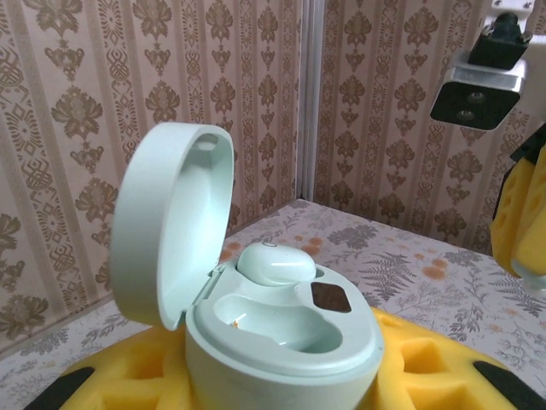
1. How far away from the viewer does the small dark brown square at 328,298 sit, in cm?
7.6 centimeters.
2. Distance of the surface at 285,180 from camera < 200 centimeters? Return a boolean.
True
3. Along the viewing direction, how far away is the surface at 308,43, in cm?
81.8 centimeters.
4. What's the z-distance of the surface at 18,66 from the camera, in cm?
40.7 centimeters.
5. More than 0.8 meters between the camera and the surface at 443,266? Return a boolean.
False
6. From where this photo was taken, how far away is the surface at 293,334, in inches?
2.7 inches.
